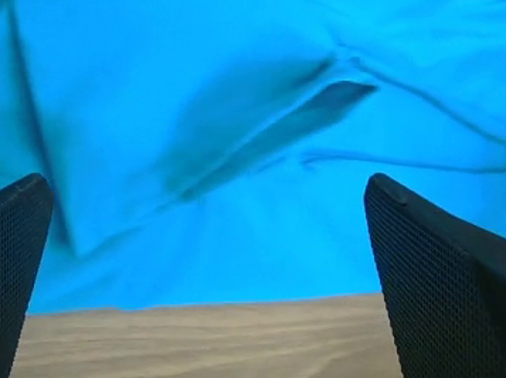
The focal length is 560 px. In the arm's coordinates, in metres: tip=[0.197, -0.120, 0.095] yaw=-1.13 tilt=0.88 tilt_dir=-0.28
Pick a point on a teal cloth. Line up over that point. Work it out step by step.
Teal cloth: at (177, 6)
Going straight down, the gripper lands at: (83, 129)
Gap right in the picture: about 0.046 m
Gap up in the picture: about 0.044 m
Picture right, in the arm's axes = (cos(yaw), sin(yaw)) = (cos(-1.13), sin(-1.13)) = (0.427, -0.904)
Picture up, in the arm's axes = (-sin(yaw), cos(yaw)) = (0.904, 0.427)
Move = gap right * picture right + gap up * picture up = 0.046 * (0.427, -0.904) + 0.044 * (0.904, 0.427) = (0.059, -0.023) m
Target = tip + move = (0.197, -0.120) + (0.059, -0.023) = (0.256, -0.143) m
Distance to move = sqrt(0.059^2 + (-0.023)^2) = 0.063 m
Lined up before the move (within 0.02 m)? 0.063 >= 0.02, so no
